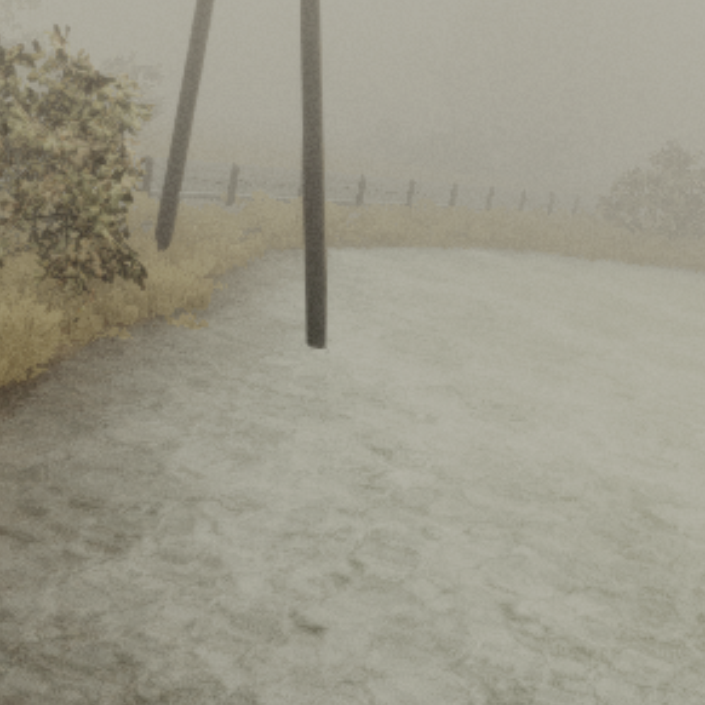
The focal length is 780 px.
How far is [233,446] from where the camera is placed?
22.5 ft

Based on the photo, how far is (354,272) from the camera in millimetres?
15014

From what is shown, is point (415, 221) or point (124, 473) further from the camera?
point (415, 221)

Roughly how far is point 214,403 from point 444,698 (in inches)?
149

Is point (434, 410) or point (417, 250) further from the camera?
point (417, 250)

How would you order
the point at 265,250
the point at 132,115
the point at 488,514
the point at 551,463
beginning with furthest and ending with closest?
the point at 265,250 > the point at 132,115 > the point at 551,463 > the point at 488,514

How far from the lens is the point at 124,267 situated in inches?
337

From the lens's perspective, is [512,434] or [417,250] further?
[417,250]

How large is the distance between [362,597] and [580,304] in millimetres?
12566

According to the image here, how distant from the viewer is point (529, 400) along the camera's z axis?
32.3 ft

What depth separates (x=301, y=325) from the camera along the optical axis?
1076cm

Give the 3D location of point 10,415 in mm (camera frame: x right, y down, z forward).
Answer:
(-2841, 495, 6409)

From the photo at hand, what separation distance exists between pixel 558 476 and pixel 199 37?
7818mm

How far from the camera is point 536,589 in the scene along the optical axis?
231 inches

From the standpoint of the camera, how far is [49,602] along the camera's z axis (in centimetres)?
451

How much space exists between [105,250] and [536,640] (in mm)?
5777

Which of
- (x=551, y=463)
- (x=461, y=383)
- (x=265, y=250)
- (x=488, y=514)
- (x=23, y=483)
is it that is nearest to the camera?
(x=23, y=483)

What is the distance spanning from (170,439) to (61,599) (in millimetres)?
2239

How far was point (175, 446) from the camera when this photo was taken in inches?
259

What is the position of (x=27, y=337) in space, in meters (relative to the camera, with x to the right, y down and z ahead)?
(-3.02, -0.16, 7.06)

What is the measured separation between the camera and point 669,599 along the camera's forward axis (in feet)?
20.3
